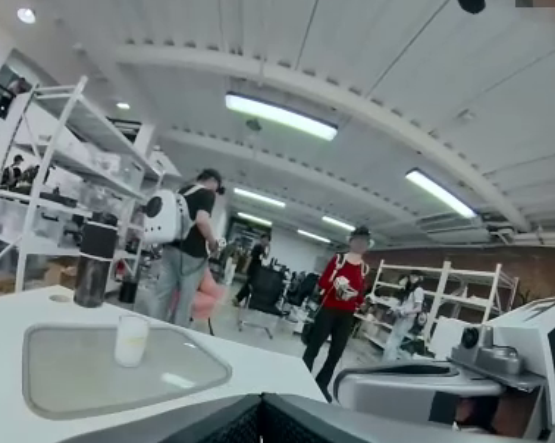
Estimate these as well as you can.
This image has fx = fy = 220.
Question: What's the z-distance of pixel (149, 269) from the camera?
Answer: 4.317 meters

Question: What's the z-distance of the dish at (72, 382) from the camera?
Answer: 0.182 meters

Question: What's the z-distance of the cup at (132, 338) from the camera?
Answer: 0.281 meters

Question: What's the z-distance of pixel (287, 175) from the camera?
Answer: 4.474 meters

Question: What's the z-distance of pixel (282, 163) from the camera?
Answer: 4.024 meters

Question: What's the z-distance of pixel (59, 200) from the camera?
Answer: 1.391 meters

